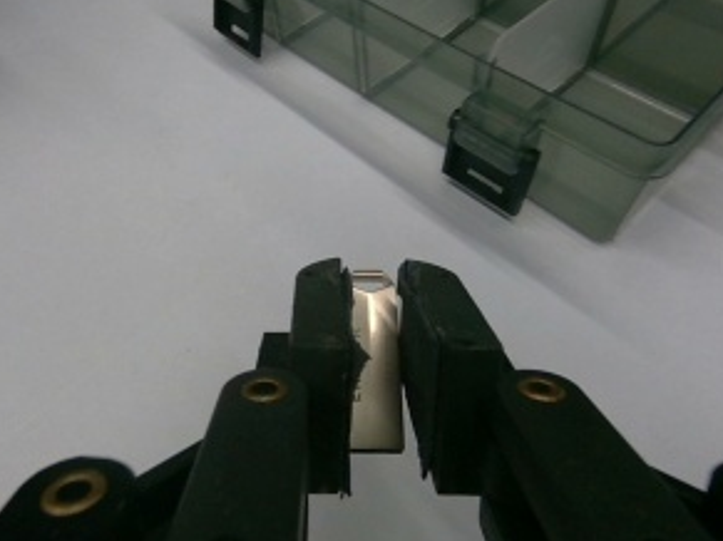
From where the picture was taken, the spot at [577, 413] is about 65 mm away.
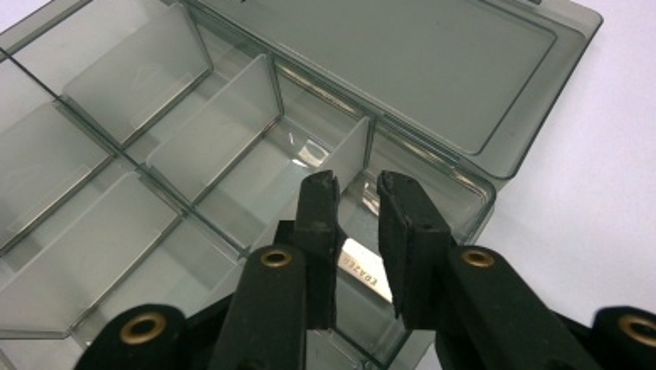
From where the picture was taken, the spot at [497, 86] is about 176 mm away.
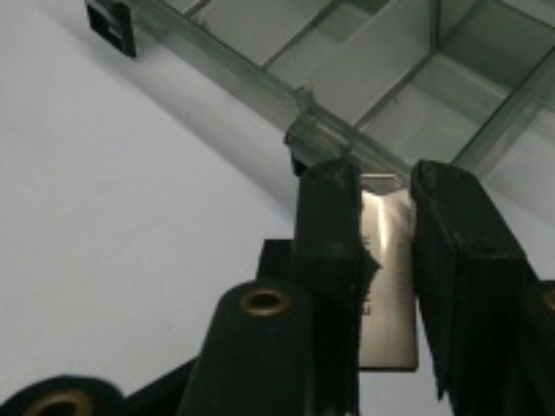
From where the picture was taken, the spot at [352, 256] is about 73 mm away.
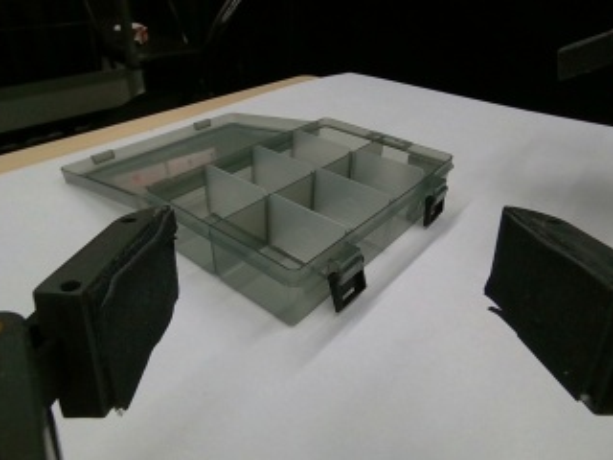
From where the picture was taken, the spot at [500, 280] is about 97 mm away.
